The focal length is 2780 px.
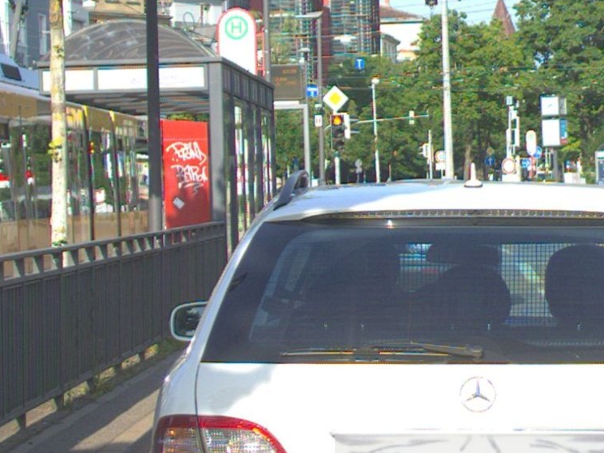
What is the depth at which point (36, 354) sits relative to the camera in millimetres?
14758

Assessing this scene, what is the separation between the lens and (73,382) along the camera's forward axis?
16.1 metres

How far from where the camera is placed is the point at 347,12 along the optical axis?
53.3 meters

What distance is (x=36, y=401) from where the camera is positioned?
14.8 m

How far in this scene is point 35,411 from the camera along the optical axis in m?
14.7

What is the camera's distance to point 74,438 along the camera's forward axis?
49.1 ft

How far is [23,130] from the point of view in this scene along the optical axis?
34.6 metres

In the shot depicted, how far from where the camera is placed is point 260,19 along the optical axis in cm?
3807

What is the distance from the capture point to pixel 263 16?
125 feet

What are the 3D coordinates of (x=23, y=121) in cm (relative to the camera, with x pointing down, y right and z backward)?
(-129, -345, -3469)
